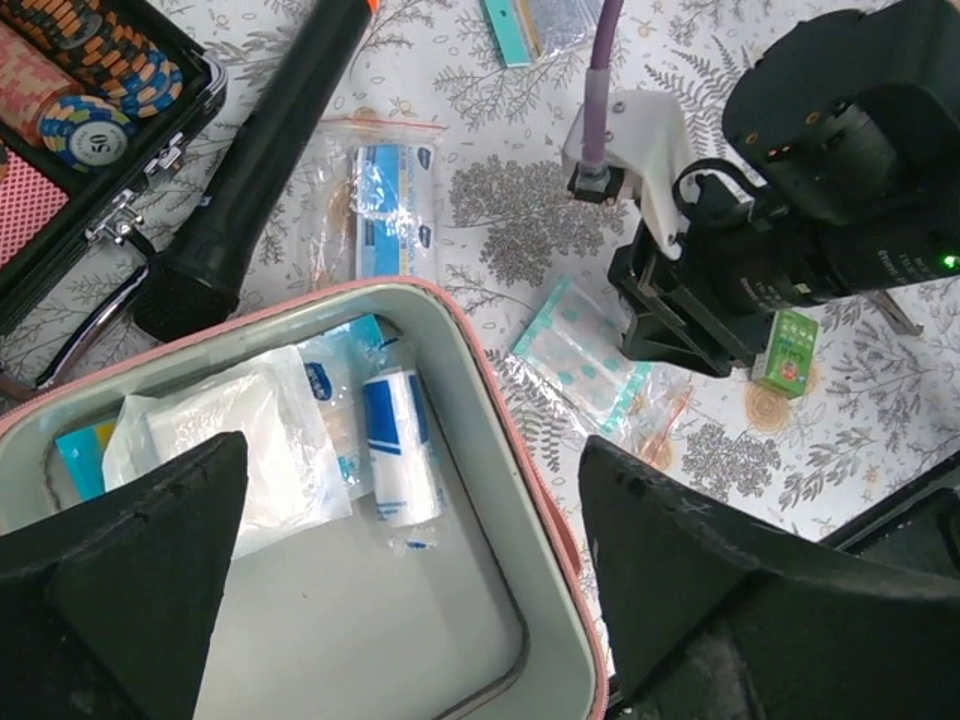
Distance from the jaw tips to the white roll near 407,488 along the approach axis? approximately 8.7 centimetres
